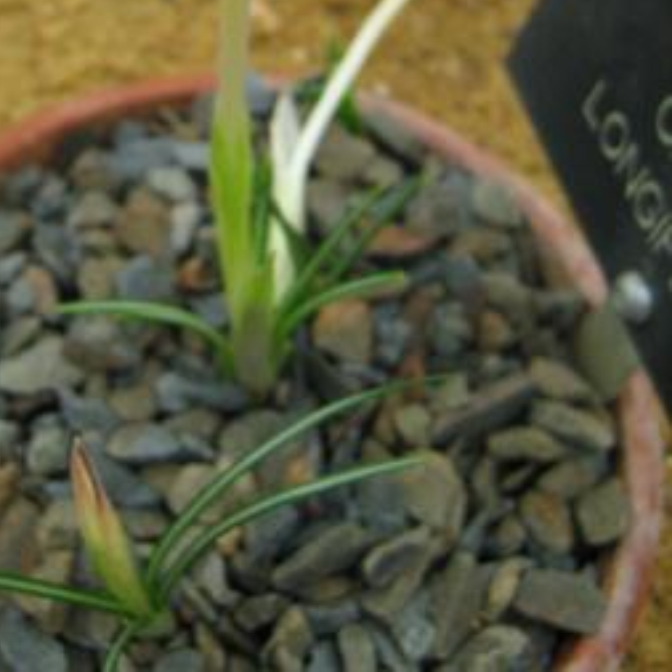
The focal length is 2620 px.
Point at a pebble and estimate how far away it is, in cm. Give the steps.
Location: (561, 601)
Edge pixels: (519, 588), (604, 612)
Size in pixels = sqrt((604 - 519)**2 + (612 - 588)**2) = 88 px
Actual size ~ 1.4 cm
Depth = focal length * actual size / size in pixels = 2620 * 1.4 / 88 = 41.7 cm
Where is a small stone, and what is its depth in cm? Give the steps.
Location: (322, 556)
Edge pixels: (274, 585), (367, 529)
Size in pixels = sqrt((367 - 274)**2 + (585 - 529)**2) = 109 px
Actual size ~ 1.7 cm
Depth = focal length * actual size / size in pixels = 2620 * 1.7 / 109 = 40.9 cm
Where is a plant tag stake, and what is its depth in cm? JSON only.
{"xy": [614, 94], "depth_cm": 41.6}
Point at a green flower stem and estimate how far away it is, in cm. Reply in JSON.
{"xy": [237, 163], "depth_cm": 39.0}
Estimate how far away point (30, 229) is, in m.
0.466
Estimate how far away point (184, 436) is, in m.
0.428
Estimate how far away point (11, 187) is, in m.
0.471
